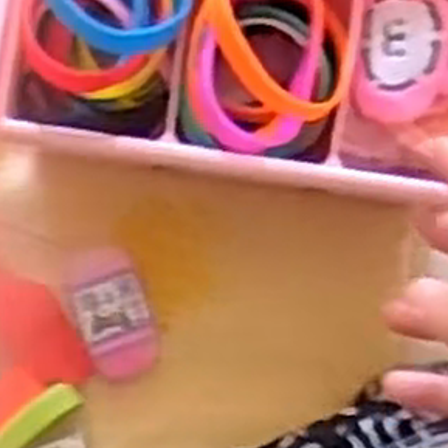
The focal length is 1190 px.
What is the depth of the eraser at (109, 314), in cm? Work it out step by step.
Endpoints: (83, 252), (139, 375)
True size ≈ 6.1 cm
Size in the image = √((139 − 83)² + (375 − 252)²) = 135 px
Distance from the camera = focal length × true size ÷ size in the image = 1190 × 6.1 ÷ 135 = 53.8 cm
